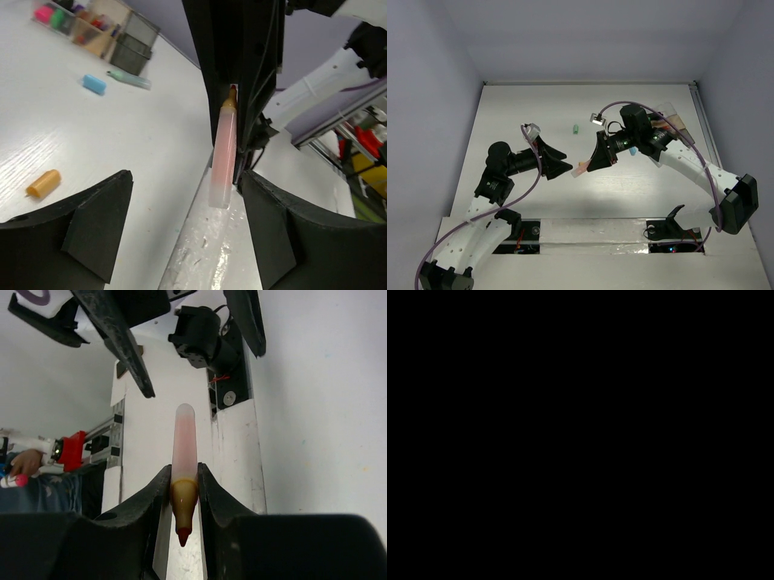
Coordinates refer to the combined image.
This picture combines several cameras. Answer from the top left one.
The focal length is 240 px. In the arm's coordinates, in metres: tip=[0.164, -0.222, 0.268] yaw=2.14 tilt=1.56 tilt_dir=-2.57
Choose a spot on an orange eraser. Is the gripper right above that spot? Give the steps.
Orange eraser: at (43, 183)
Where the gripper would land: (91, 261)
Error right in the image ≈ -0.091 m
Error up in the image ≈ 0.083 m
Image right, in the arm's axes = (cos(yaw), sin(yaw)) = (cos(2.14), sin(2.14)) = (-0.539, 0.842)
Image up, in the arm's axes = (-sin(yaw), cos(yaw)) = (-0.842, -0.539)
Move = error right × image right + error up × image up = -0.091 × (-0.539, 0.842) + 0.083 × (-0.842, -0.539) = (-0.021, -0.121) m
Goal = tip + move = (0.164, -0.222) + (-0.021, -0.121) = (0.143, -0.343) m
Distance to move = √((-0.021)² + (-0.121)²) = 0.123 m
Lined up (within 0.02 m)? 0.123 ≥ 0.02, so no
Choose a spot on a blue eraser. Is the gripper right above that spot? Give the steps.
Blue eraser: at (94, 84)
Where the gripper would land: (91, 261)
Error right in the image ≈ -0.083 m
Error up in the image ≈ 0.311 m
Image right, in the arm's axes = (cos(yaw), sin(yaw)) = (cos(2.14), sin(2.14)) = (-0.539, 0.842)
Image up, in the arm's axes = (-sin(yaw), cos(yaw)) = (-0.842, -0.539)
Move = error right × image right + error up × image up = -0.083 × (-0.539, 0.842) + 0.311 × (-0.842, -0.539) = (-0.217, -0.238) m
Goal = tip + move = (0.164, -0.222) + (-0.217, -0.238) = (-0.053, -0.460) m
Distance to move = √((-0.217)² + (-0.238)²) = 0.322 m
Lined up (within 0.02 m)? 0.322 ≥ 0.02, so no
